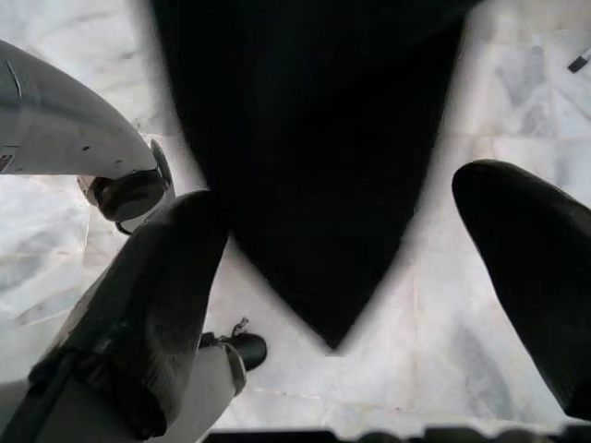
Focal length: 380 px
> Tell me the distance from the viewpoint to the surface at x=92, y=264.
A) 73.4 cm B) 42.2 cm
A) 73.4 cm
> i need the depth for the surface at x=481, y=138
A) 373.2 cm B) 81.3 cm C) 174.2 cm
B) 81.3 cm
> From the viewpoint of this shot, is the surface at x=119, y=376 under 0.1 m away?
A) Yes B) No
A) Yes
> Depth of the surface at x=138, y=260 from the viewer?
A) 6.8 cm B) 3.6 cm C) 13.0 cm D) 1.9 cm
A) 6.8 cm
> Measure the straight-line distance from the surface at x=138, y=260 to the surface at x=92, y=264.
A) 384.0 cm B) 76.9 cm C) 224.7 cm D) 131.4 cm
B) 76.9 cm
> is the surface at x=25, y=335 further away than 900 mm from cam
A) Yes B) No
B) No
